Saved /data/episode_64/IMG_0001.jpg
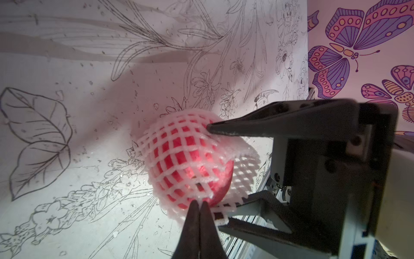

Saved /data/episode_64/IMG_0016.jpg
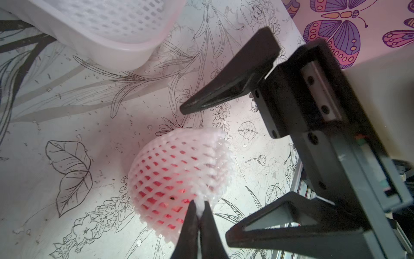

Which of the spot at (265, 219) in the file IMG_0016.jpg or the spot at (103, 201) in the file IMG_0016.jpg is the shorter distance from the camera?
Pretty sure it's the spot at (265, 219) in the file IMG_0016.jpg.
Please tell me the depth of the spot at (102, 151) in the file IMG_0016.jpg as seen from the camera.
That's 15.5 cm.
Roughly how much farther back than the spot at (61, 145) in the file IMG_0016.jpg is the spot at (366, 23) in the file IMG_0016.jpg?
Just about 24.8 cm.
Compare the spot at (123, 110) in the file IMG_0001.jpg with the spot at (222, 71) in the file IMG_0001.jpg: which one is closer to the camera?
The spot at (123, 110) in the file IMG_0001.jpg is closest.
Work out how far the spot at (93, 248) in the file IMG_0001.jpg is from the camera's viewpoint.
The spot at (93, 248) in the file IMG_0001.jpg sits about 12.6 cm away.
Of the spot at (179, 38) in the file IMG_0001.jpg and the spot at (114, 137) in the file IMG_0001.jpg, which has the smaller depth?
The nearer one is the spot at (114, 137) in the file IMG_0001.jpg.
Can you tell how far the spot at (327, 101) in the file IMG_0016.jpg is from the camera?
The depth is 9.1 cm.
